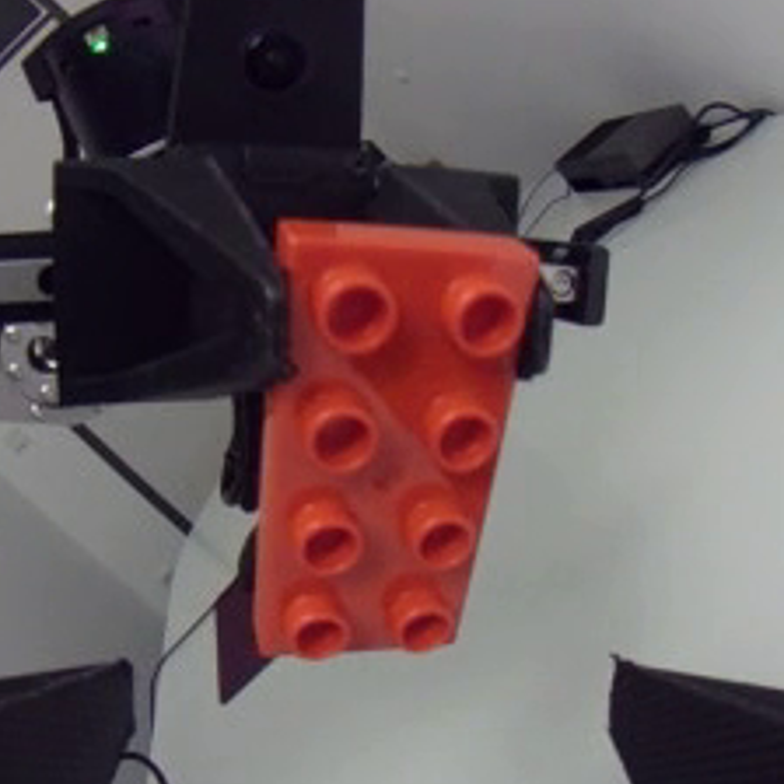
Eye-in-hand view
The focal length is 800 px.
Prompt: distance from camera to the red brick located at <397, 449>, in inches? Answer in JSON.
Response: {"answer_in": 4.1}

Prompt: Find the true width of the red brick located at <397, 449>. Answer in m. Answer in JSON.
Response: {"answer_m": 0.030}

